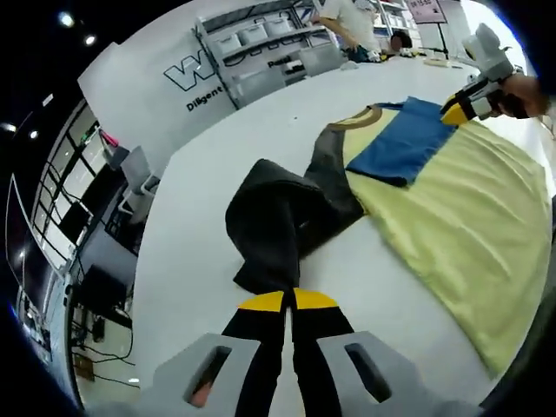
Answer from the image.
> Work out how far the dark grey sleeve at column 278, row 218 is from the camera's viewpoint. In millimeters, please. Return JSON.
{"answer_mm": 137}
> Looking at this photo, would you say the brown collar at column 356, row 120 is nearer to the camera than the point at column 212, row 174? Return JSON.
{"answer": true}
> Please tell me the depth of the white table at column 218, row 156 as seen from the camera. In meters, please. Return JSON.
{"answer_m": 0.463}
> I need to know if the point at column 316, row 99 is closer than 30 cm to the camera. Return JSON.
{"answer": false}
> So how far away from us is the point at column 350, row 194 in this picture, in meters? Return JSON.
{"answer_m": 0.194}
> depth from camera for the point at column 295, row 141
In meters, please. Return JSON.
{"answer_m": 0.345}
